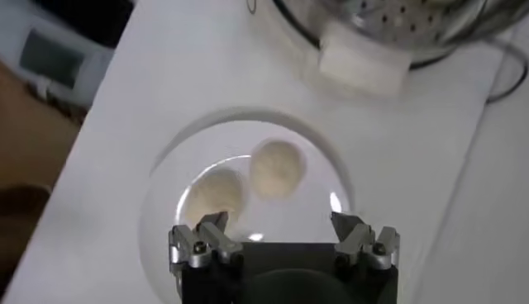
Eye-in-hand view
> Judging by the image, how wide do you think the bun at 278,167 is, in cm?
Approximately 8.0 centimeters
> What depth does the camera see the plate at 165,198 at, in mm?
Approximately 370 millimeters
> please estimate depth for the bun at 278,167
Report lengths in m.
Approximately 0.387 meters
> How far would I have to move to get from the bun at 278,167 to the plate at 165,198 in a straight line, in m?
Approximately 0.161 meters
